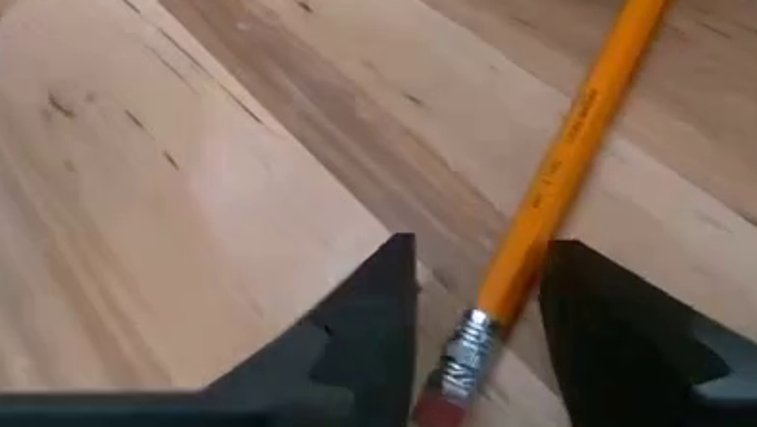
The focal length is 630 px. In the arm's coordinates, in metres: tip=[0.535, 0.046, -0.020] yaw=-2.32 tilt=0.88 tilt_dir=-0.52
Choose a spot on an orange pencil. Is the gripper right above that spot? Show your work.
Orange pencil: at (581, 137)
Spot straight below the gripper: (489, 255)
Gap right in the picture ≈ 0.018 m
Gap up in the picture ≈ 0.011 m
Picture right, in the arm's axes = (cos(yaw), sin(yaw)) = (cos(-2.32), sin(-2.32)) = (-0.681, -0.732)
Picture up, in the arm's axes = (-sin(yaw), cos(yaw)) = (0.732, -0.681)
Move = gap right × picture right + gap up × picture up = 0.018 × (-0.681, -0.732) + 0.011 × (0.732, -0.681) = (-0.004, -0.021) m
New position = tip + move = (0.535, 0.046) + (-0.004, -0.021) = (0.531, 0.025) m
Length of the move = √((-0.004)² + (-0.021)²) = 0.021 m
Lined up (within 0.02 m)? 0.021 ≥ 0.02, so no
